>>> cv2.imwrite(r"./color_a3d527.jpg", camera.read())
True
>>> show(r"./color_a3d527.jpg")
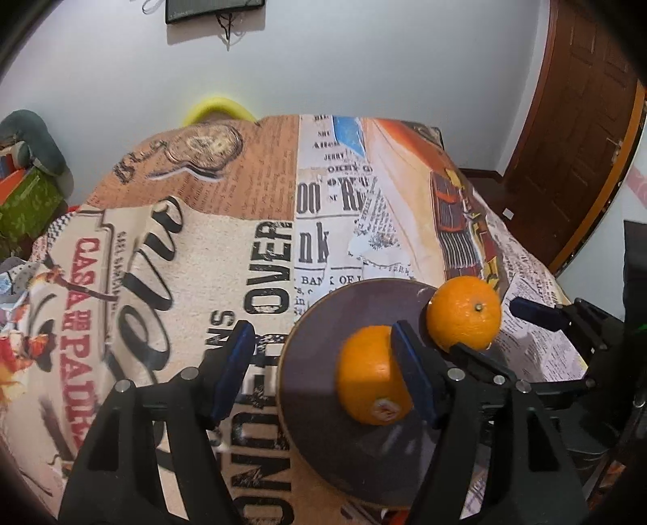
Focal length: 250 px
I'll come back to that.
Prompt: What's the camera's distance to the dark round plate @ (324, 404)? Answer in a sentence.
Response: The dark round plate @ (324, 404) appears at a camera distance of 0.144m.

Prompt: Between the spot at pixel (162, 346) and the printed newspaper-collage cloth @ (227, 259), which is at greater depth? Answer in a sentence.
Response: For the spot at pixel (162, 346) versus the printed newspaper-collage cloth @ (227, 259), the deeper object is the printed newspaper-collage cloth @ (227, 259).

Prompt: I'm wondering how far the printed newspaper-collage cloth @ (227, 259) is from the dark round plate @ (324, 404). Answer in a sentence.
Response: The distance of the dark round plate @ (324, 404) from the printed newspaper-collage cloth @ (227, 259) is about 0.167m.

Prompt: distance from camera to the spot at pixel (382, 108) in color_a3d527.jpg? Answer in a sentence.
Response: From where the picture was taken, the spot at pixel (382, 108) in color_a3d527.jpg is about 1.099m away.

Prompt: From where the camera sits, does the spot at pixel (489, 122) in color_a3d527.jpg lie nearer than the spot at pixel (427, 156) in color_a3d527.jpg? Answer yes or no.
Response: No.

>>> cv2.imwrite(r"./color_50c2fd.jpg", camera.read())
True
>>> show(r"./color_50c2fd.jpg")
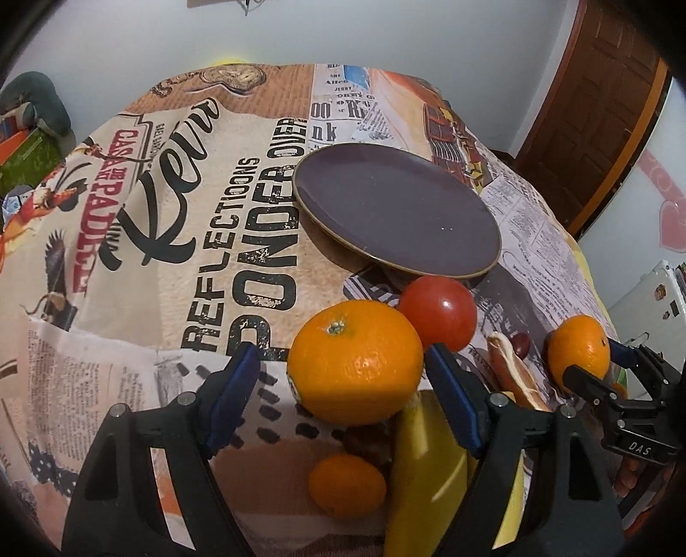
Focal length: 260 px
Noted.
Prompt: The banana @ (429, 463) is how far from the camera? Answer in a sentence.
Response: The z-distance from the camera to the banana @ (429, 463) is 0.087m.

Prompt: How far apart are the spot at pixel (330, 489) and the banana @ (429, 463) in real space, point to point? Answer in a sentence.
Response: Taking depth into account, the spot at pixel (330, 489) and the banana @ (429, 463) are 0.043m apart.

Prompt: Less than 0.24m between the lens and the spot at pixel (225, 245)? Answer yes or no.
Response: Yes.

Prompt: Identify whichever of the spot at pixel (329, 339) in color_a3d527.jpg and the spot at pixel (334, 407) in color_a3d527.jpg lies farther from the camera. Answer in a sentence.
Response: Between the spot at pixel (334, 407) in color_a3d527.jpg and the spot at pixel (329, 339) in color_a3d527.jpg, the one that lies farther from the camera is the spot at pixel (329, 339) in color_a3d527.jpg.

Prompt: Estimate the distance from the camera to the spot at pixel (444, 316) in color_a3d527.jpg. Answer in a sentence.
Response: The z-distance from the camera to the spot at pixel (444, 316) in color_a3d527.jpg is 0.168m.

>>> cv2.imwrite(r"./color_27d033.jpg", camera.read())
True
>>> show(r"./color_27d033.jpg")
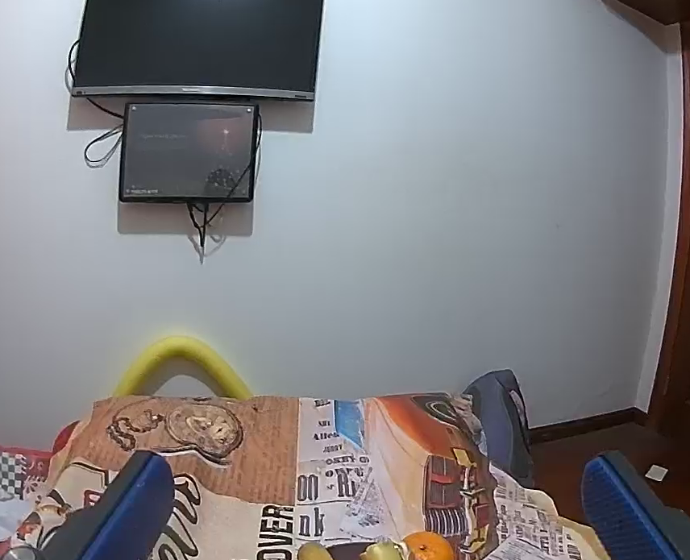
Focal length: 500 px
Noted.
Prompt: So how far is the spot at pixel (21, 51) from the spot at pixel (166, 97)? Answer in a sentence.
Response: distance from the spot at pixel (21, 51) to the spot at pixel (166, 97) is roughly 0.540m

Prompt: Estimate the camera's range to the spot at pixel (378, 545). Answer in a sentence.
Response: The spot at pixel (378, 545) lies at roughly 0.410m from the camera.

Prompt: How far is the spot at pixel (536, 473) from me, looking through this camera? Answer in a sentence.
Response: The distance from the camera to the spot at pixel (536, 473) is 1.723m.

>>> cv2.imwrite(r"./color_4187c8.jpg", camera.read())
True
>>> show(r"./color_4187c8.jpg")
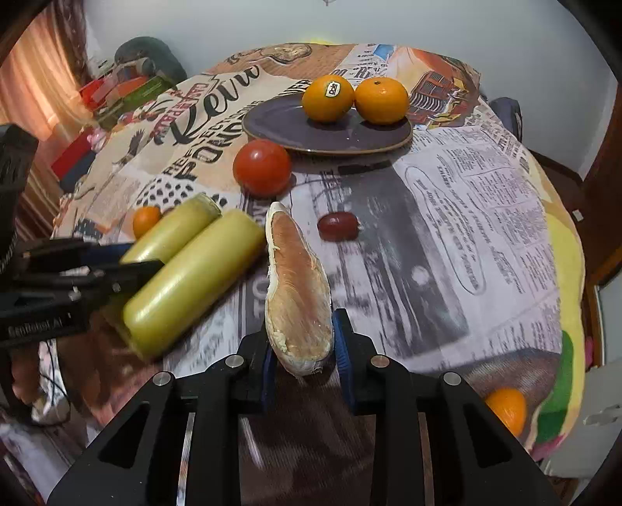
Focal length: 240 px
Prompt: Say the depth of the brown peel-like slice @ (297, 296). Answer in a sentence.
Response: Seen from the camera, the brown peel-like slice @ (297, 296) lies at a depth of 0.106m.

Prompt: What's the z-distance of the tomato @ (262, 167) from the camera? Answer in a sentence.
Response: The camera sees the tomato @ (262, 167) at a depth of 0.171m.

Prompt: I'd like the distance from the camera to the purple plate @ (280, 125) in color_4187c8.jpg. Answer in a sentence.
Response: The image puts the purple plate @ (280, 125) in color_4187c8.jpg at a depth of 0.251m.

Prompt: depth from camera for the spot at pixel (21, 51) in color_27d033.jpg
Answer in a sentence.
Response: The estimated depth of the spot at pixel (21, 51) in color_27d033.jpg from the camera is 1.177m.

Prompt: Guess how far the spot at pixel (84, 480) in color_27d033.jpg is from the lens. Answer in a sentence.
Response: The camera sees the spot at pixel (84, 480) in color_27d033.jpg at a depth of 0.546m.

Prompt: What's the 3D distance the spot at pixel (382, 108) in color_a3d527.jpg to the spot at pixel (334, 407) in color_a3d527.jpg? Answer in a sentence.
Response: Taking depth into account, the spot at pixel (382, 108) in color_a3d527.jpg and the spot at pixel (334, 407) in color_a3d527.jpg are 1.340m apart.

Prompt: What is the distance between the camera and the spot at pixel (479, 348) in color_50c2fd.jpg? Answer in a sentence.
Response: The depth of the spot at pixel (479, 348) in color_50c2fd.jpg is 0.159m.

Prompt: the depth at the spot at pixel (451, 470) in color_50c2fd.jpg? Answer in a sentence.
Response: The spot at pixel (451, 470) in color_50c2fd.jpg has a depth from the camera of 0.083m.

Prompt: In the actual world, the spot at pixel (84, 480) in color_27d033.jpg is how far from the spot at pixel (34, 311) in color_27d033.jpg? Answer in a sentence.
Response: Taking depth into account, the spot at pixel (84, 480) in color_27d033.jpg and the spot at pixel (34, 311) in color_27d033.jpg are 0.999m apart.

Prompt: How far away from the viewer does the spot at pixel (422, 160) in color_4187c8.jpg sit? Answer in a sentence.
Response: Looking through the camera, the spot at pixel (422, 160) in color_4187c8.jpg is about 0.203m away.

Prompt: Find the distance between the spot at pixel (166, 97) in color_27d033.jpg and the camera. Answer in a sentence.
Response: The estimated depth of the spot at pixel (166, 97) in color_27d033.jpg from the camera is 1.300m.

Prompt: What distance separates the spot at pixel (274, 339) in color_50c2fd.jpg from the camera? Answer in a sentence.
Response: From where the picture was taken, the spot at pixel (274, 339) in color_50c2fd.jpg is about 0.141m away.

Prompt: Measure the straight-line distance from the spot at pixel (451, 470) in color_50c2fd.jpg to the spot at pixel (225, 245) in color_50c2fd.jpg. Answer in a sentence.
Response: Measured in 3D, the distance from the spot at pixel (451, 470) in color_50c2fd.jpg to the spot at pixel (225, 245) in color_50c2fd.jpg is 0.188m.

